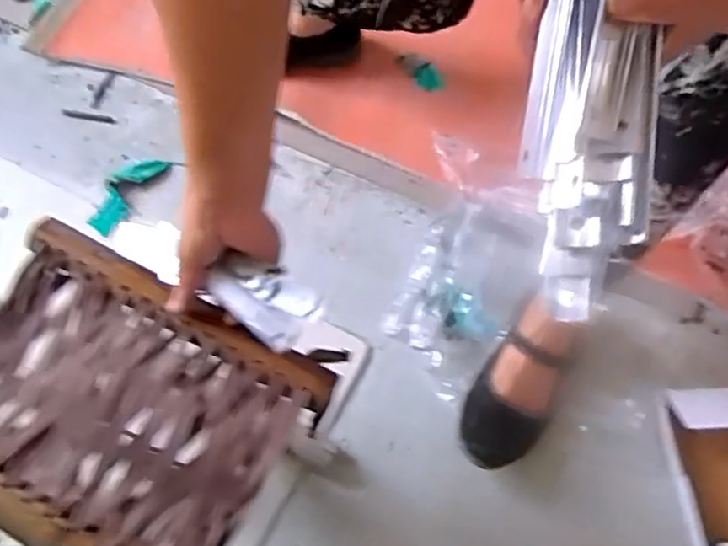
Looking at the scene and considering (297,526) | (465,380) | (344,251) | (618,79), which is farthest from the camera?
(344,251)

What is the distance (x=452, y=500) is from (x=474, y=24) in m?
0.687

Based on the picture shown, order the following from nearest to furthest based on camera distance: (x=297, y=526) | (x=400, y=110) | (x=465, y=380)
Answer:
(x=297, y=526) → (x=465, y=380) → (x=400, y=110)

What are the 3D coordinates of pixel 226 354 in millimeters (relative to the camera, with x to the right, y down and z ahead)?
(-117, 69, 549)

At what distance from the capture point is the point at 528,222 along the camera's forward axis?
84.2cm

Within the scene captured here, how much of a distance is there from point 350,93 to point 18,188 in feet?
1.678

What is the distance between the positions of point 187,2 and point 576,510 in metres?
0.659

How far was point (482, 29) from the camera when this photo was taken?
1.025 m

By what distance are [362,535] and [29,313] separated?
1.403 ft

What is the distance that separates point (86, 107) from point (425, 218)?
1.821 feet

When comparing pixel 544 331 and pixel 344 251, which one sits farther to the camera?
pixel 344 251

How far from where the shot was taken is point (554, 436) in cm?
78.3

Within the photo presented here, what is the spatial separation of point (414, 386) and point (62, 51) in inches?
32.15

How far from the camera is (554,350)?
780 millimetres

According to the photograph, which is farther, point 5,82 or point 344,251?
point 5,82

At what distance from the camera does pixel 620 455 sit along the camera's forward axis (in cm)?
76.8

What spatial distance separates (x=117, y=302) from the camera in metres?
0.574

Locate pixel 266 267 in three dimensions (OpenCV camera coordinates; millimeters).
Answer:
(-79, -4, 529)

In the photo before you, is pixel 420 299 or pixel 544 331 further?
pixel 420 299

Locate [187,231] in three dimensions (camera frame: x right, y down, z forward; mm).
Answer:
(-136, -32, 505)

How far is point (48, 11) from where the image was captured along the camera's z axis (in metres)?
1.123

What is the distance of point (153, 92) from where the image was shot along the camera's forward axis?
1.051 m

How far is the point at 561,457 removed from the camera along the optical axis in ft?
2.528
